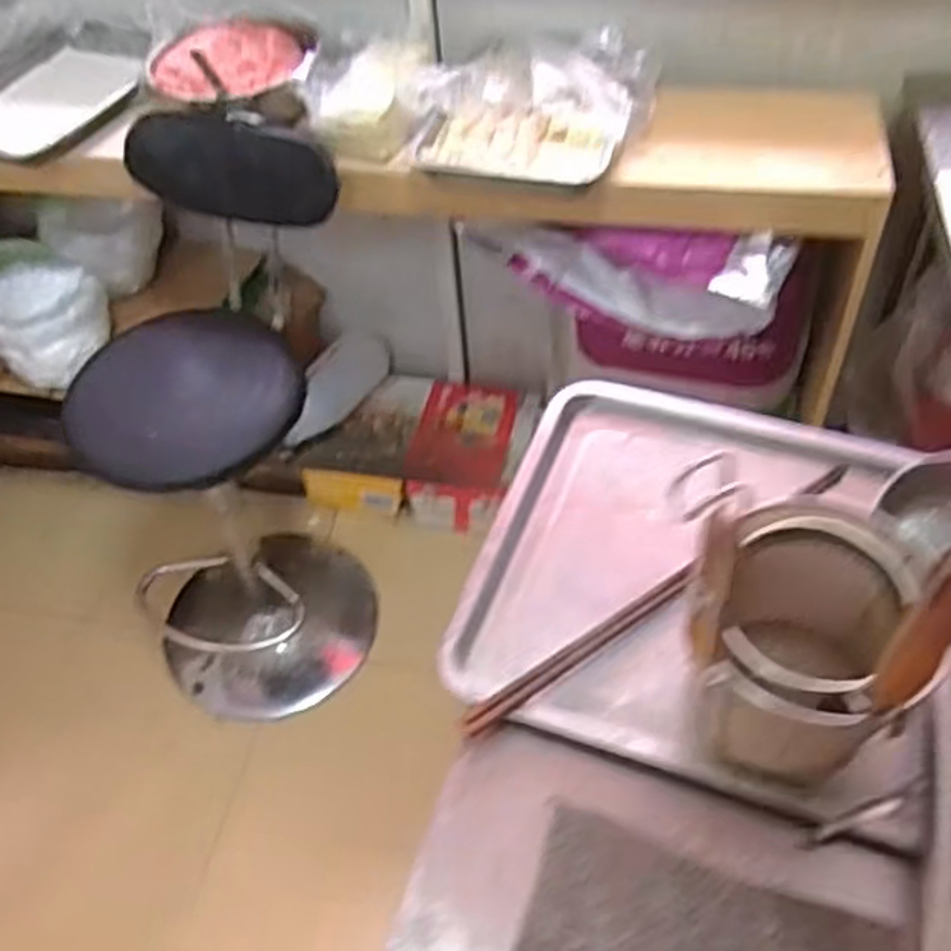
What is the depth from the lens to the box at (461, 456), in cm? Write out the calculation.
Edge pixels: (471, 384), (444, 525)
Physical size across the view: about 27.7 cm
Size in the image = sqrt((471 - 444)^2 + (525 - 384)^2) = 144 px
Focal length: about 970 px
Depth = focal length * physical size / size in the image = 970 * 27.7 / 144 = 186.6 cm
